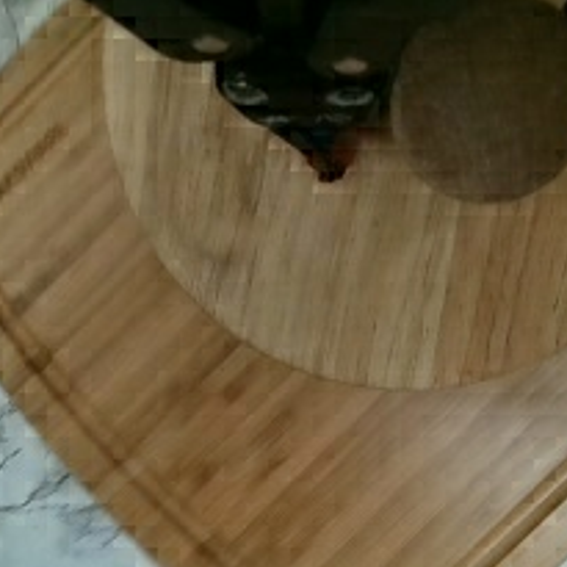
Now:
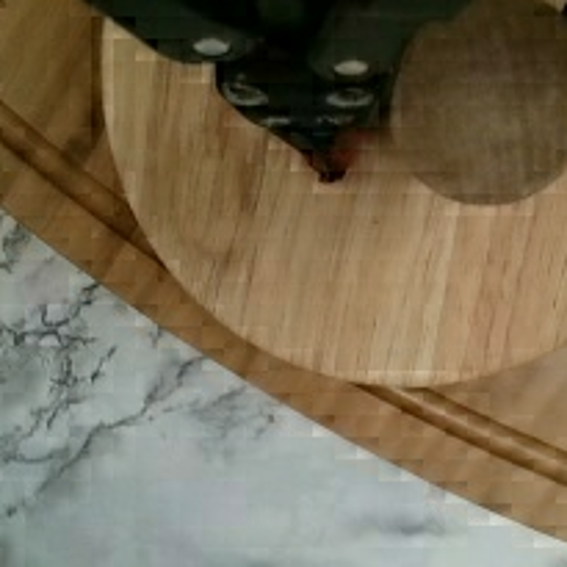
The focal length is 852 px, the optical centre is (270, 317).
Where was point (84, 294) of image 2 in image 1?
[9, 405]
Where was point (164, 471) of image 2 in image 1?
[28, 554]
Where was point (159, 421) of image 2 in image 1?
[34, 515]
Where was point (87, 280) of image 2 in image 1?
[7, 398]
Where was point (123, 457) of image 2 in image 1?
[2, 535]
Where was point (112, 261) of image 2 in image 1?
[23, 386]
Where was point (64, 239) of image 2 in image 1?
out of view
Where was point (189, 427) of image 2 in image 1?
[55, 525]
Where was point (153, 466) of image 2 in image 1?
[21, 547]
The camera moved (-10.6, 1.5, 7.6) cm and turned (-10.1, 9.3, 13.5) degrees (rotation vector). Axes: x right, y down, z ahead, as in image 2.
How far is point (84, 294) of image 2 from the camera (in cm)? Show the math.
In image 1: (9, 405)
Lens distortion: small
With the camera's turn undone = (9, 405) rotated by (10.1, -9.3, -13.5) degrees = (-135, 335)
Disparity in x = -135 - 84 = -219 px
Pixels from centre = -135 - 270 = -405 px
Depth = (focal length · move right - pixels from centre · move ahead) / disparity = (852 · (-10.6) - (-405) · 7.6) / (-219) = (-9031.2 - (-3078)) / (-219) = -5953.2 / (-219) = 27.2 cm
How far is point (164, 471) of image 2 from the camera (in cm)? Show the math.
In image 1: (28, 554)
Lens distortion: small
With the camera's turn undone = (28, 554) rotated by (10.1, -9.3, -13.5) degrees = (-69, 474)
Disparity in x = -69 - 164 = -233 px
Pixels from centre = -69 - 270 = -339 px
Depth = (focal length · move right - pixels from centre · move ahead) / disparity = (852 · (-10.6) - (-339) · 7.6) / (-233) = (-9031.2 - (-2576.4)) / (-233) = -6454.8 / (-233) = 27.7 cm
